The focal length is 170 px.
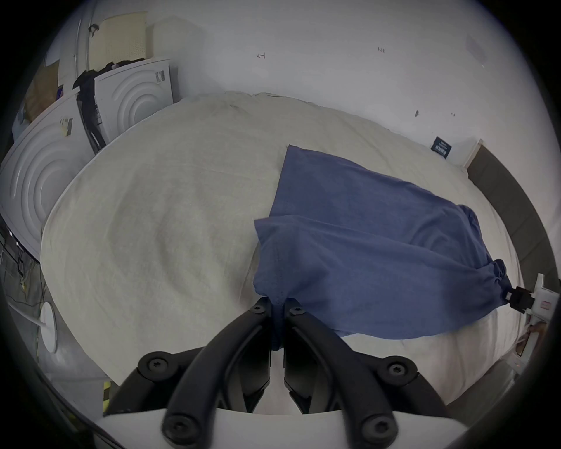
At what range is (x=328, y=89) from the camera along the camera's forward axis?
711mm

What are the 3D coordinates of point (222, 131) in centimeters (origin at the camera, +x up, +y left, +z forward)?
(24.3, 14.9, 36.8)

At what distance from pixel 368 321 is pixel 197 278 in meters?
0.195

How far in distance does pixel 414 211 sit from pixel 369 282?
0.656ft

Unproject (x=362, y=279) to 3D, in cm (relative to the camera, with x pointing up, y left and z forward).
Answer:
(-6.1, -9.4, 17.0)

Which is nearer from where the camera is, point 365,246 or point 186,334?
point 186,334

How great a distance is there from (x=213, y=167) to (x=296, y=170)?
15.2cm

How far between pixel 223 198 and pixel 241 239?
0.251 ft

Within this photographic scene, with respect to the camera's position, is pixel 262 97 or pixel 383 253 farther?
pixel 262 97

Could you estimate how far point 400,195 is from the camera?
0.904ft

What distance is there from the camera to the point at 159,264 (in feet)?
0.542

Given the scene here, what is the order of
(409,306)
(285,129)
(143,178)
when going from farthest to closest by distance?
(285,129), (143,178), (409,306)

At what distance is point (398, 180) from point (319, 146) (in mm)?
202

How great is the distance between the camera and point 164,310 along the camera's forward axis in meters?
0.137

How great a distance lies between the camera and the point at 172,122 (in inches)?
16.59

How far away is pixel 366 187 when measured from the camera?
0.273 meters

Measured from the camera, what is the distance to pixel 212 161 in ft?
0.943

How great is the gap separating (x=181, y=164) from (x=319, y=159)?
277 mm

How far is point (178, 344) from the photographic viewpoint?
120 mm

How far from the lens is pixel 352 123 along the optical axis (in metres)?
0.588

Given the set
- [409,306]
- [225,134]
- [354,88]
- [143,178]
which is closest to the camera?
[409,306]

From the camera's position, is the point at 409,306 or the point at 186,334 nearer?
the point at 186,334

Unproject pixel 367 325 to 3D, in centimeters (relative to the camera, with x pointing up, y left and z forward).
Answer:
(-10.9, -9.4, 14.5)
